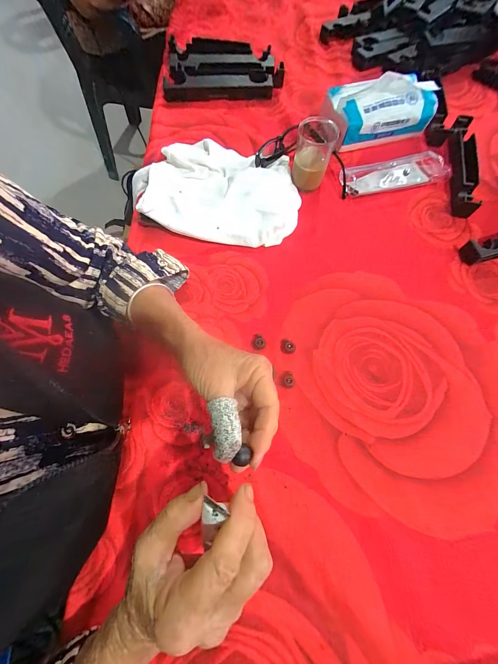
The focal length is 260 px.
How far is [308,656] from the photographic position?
22.8 cm

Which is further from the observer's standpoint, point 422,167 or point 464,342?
point 422,167

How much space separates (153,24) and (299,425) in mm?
986

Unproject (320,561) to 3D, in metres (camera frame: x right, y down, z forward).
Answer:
(0.069, 0.222, 0.253)

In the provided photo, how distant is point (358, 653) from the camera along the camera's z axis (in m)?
0.229

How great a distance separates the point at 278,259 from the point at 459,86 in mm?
524

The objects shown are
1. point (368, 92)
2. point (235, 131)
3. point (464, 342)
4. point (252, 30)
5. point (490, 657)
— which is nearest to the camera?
point (490, 657)

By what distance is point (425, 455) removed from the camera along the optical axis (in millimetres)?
283

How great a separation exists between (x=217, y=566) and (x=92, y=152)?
1.619 meters

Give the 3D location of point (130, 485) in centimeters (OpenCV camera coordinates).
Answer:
(-12.1, 15.6, 26.6)

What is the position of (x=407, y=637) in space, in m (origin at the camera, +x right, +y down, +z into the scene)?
(0.141, 0.271, 0.231)

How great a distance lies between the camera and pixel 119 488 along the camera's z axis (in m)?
0.264

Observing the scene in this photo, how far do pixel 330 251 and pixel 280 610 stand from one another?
1.327 feet

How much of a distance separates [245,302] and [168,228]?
0.491 feet

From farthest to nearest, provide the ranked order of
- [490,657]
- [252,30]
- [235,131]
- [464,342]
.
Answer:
[252,30] → [235,131] → [464,342] → [490,657]

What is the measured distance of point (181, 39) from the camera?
548 millimetres

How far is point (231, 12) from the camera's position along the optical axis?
1.868ft

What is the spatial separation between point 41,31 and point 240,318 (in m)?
2.184

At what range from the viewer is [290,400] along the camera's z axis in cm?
30.7

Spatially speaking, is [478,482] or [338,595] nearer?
[338,595]

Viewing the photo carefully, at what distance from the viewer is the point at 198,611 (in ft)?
0.457

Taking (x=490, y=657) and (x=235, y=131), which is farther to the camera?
(x=235, y=131)

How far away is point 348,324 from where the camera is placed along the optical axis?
13.36 inches
